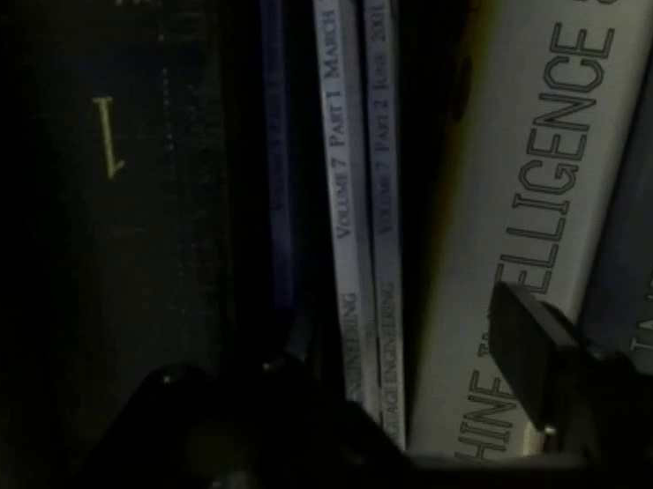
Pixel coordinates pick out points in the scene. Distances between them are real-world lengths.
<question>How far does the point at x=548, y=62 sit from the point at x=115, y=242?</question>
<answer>~12.1 centimeters</answer>
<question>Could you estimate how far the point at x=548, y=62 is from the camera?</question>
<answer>~16.4 centimeters</answer>
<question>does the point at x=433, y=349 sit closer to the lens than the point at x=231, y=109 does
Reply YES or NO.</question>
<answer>NO</answer>
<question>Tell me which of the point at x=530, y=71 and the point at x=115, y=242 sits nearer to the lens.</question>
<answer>the point at x=115, y=242</answer>
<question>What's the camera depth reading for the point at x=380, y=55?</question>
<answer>~13.7 centimeters</answer>
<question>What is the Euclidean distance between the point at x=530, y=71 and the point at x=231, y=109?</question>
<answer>~9.2 centimeters</answer>
